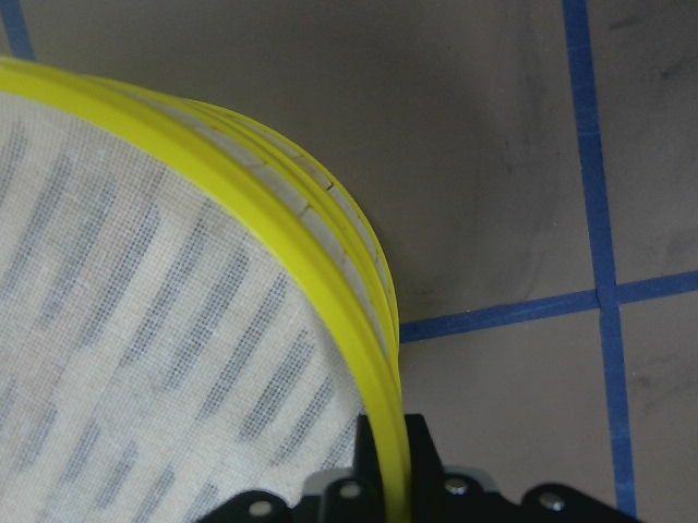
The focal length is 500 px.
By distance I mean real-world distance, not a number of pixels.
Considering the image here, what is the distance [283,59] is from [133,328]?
0.135 metres

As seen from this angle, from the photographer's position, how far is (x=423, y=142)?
0.751ft

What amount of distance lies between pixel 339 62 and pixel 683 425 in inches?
9.66

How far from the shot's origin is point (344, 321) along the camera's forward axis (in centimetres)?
11.3

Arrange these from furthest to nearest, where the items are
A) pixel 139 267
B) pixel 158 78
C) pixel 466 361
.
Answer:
pixel 466 361 → pixel 158 78 → pixel 139 267

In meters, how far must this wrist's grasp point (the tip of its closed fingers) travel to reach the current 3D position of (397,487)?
0.036

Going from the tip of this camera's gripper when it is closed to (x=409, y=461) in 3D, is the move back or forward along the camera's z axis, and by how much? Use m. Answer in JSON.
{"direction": "back", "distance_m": 0.032}

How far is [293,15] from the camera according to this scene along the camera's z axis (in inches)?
8.65

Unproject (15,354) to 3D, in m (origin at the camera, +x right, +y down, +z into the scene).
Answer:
(-0.105, 0.030, 0.154)

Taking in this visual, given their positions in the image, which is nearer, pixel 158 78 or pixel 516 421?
pixel 158 78

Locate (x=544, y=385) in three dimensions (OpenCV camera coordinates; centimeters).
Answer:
(9.4, 6.3, 25.1)

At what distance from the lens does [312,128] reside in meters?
0.229

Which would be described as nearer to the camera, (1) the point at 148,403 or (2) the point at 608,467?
(1) the point at 148,403

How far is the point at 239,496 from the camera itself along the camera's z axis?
0.108 meters

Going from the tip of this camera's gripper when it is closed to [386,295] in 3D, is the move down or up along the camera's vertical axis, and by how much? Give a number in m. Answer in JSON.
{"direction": "up", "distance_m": 0.044}

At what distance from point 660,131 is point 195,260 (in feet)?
0.680

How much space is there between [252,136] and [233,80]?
0.233 ft

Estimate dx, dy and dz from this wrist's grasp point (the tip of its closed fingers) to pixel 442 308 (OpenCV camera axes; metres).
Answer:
(0.031, -0.035, 0.085)

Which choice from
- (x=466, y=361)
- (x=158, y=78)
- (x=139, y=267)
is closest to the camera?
(x=139, y=267)

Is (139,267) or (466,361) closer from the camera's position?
(139,267)

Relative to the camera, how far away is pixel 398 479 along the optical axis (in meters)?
0.124

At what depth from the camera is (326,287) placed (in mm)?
112

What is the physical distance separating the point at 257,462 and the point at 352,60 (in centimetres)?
16.8

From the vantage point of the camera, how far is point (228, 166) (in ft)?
0.352

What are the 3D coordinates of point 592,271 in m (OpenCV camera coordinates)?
(0.112, 0.007, 0.239)

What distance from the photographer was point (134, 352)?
0.154 m
